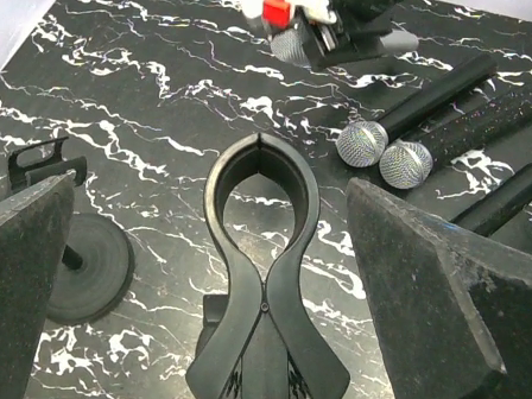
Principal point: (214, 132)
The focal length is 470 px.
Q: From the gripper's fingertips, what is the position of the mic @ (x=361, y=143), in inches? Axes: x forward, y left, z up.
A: (13.9, -6.3, 0.2)
